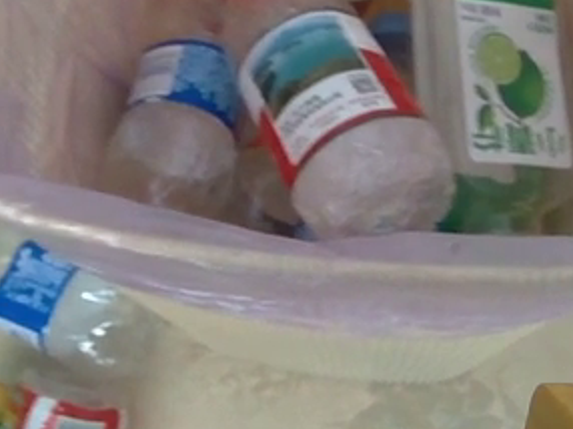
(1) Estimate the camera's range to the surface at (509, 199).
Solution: 13.2 in.
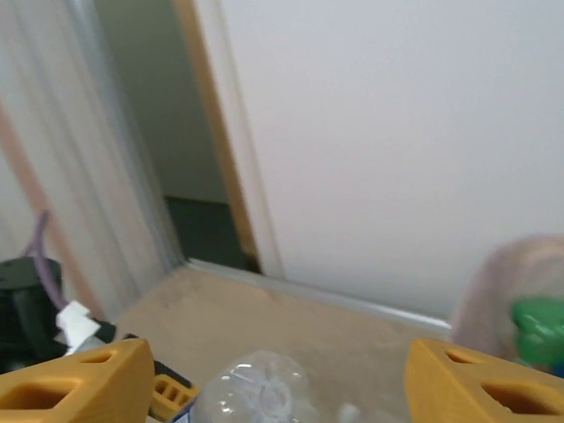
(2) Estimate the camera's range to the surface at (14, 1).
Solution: 29.5 in.
